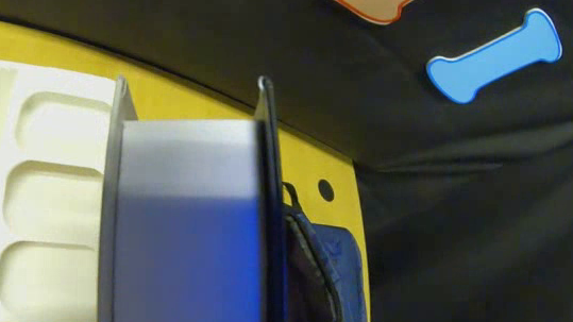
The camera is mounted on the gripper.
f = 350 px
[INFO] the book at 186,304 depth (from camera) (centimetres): 6.9
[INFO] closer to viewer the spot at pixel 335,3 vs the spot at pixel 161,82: spot at pixel 335,3
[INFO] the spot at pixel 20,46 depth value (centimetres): 38.0
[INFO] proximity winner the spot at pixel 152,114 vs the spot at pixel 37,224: spot at pixel 37,224
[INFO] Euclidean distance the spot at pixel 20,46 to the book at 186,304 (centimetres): 54.4
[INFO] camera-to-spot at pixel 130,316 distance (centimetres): 6.4
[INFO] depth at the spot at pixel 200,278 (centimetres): 7.3
